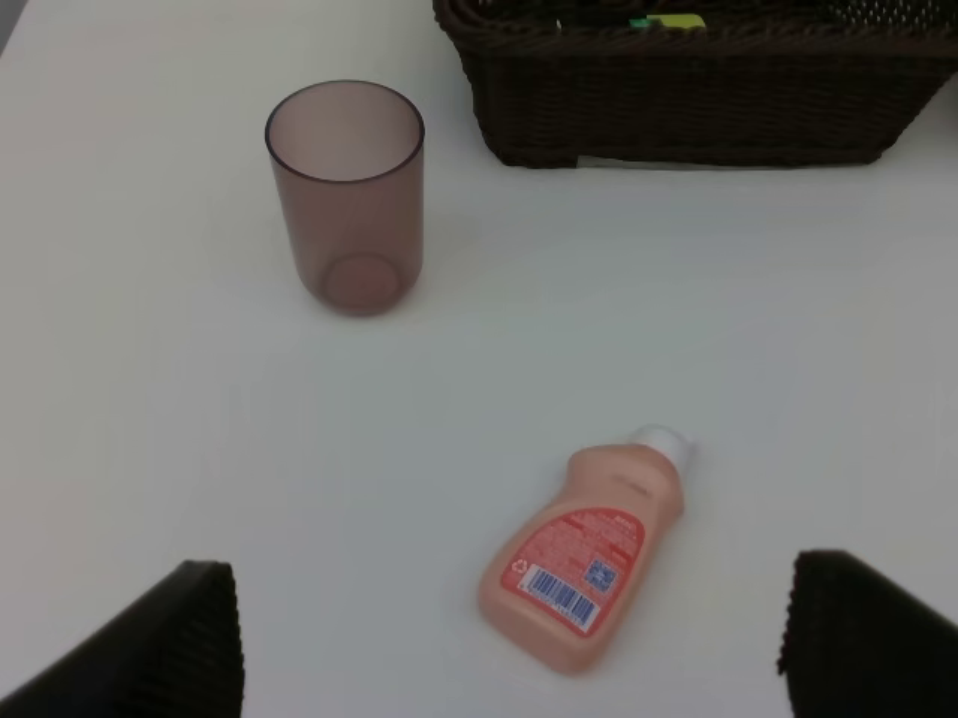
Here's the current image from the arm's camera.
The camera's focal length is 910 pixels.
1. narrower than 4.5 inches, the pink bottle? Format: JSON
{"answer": true}
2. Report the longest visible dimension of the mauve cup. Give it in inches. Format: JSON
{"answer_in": 4.3}
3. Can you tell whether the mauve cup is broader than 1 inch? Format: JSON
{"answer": true}
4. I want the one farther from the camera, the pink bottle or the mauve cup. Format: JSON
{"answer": "mauve cup"}
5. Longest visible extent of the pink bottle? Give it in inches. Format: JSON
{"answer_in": 4.5}
